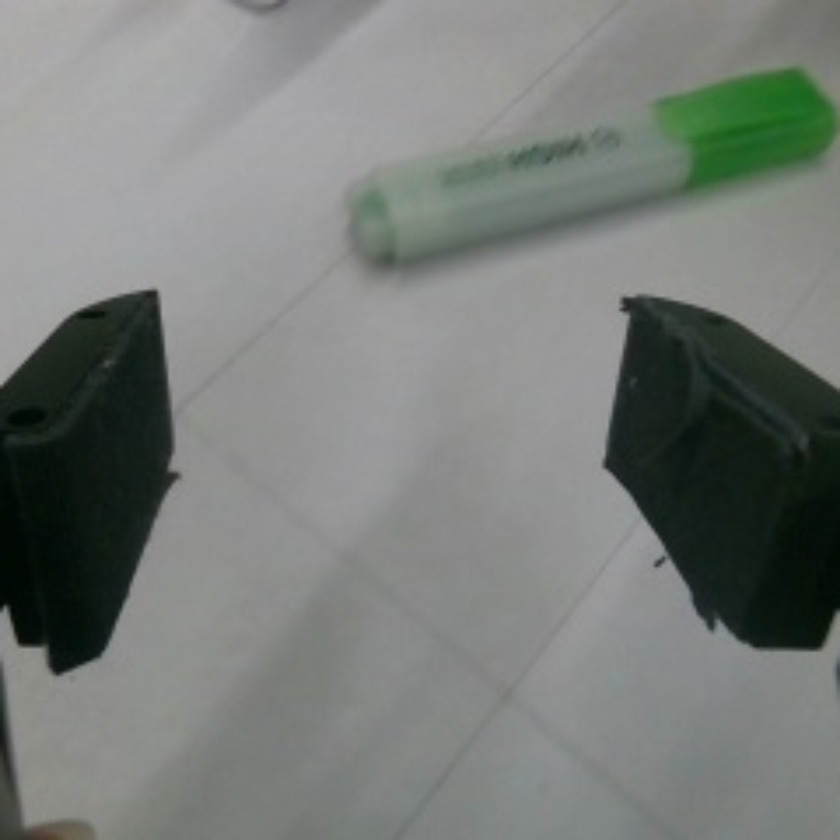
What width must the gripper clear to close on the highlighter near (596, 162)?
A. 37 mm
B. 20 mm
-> B
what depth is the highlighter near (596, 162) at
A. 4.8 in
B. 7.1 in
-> B
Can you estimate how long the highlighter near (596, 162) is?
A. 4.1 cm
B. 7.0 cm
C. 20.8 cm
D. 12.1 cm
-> D
